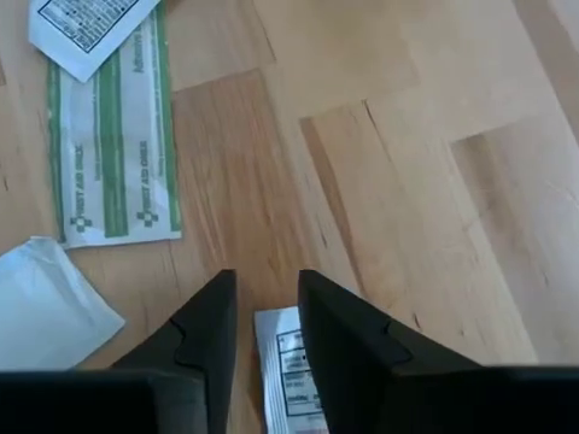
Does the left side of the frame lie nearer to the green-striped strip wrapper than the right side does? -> yes
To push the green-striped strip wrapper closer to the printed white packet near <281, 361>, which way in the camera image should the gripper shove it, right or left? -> right
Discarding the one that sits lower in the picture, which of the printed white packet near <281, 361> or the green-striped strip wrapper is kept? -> the green-striped strip wrapper
